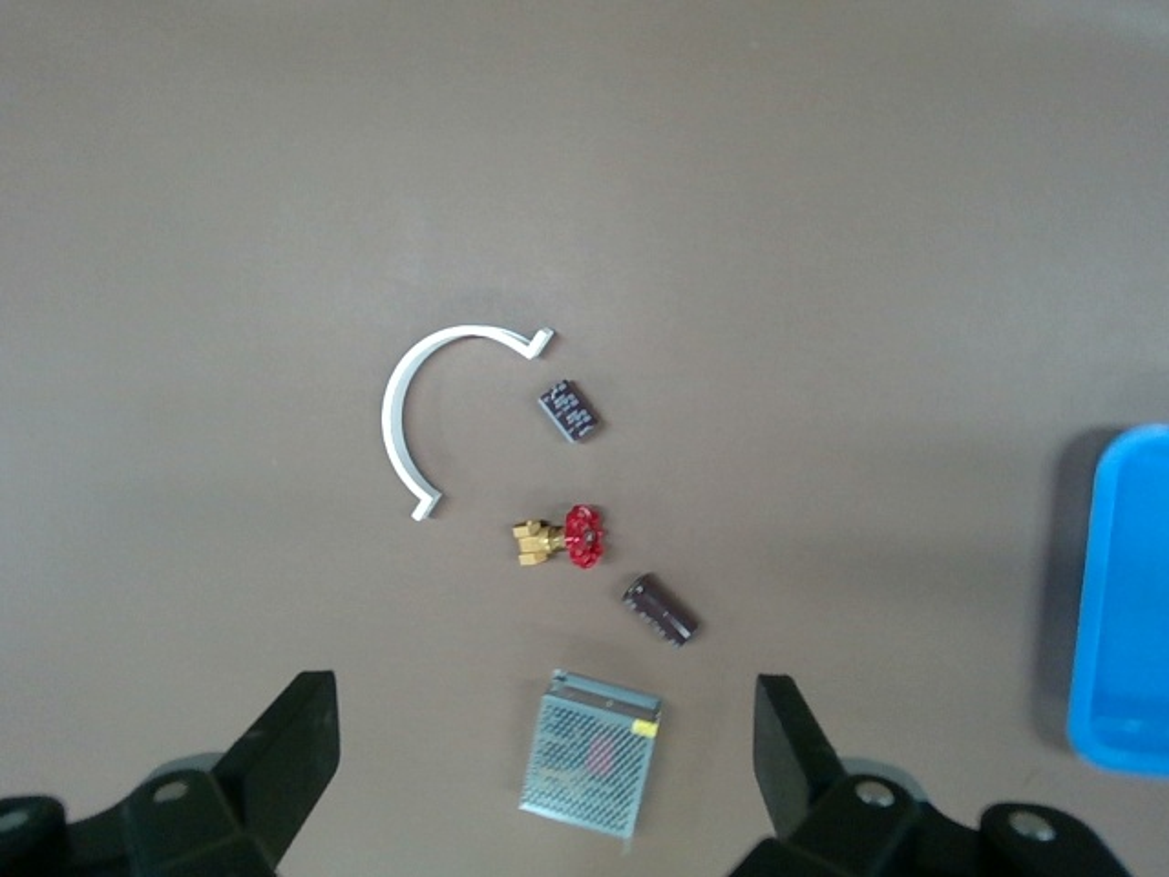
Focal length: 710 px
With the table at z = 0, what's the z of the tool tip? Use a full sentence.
The tool tip's height over the table is 44.0 centimetres.

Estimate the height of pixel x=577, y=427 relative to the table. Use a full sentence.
Relative to the table, the height of pixel x=577, y=427 is 2.3 centimetres.

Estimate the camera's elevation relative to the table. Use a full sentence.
The camera is 59.3 centimetres above the table.

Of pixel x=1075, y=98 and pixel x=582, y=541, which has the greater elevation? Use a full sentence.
The one that's higher is pixel x=582, y=541.

